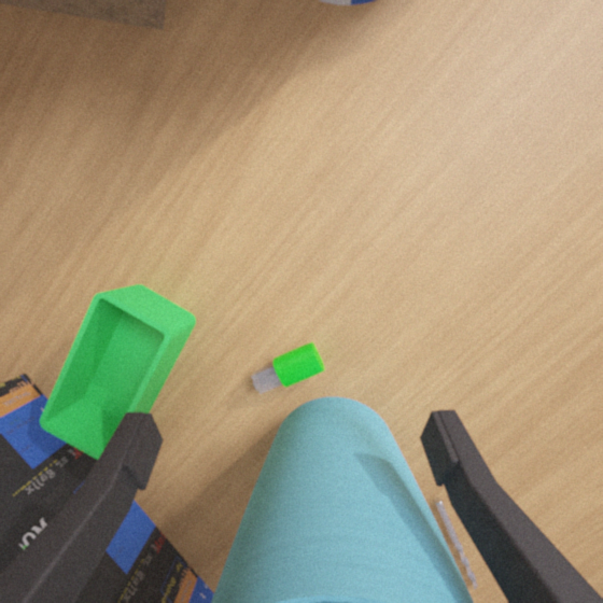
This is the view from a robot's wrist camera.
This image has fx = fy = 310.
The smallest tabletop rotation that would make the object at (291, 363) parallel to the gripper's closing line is 26°.
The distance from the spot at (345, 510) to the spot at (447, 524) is 0.137 m.
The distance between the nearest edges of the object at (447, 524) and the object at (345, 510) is 0.031 m.
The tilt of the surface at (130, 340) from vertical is 90°.
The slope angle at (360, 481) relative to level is 86°.
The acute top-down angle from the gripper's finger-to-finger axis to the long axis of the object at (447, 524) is 65°.
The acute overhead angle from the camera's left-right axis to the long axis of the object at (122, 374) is 60°.
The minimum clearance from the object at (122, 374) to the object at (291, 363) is 0.043 m.
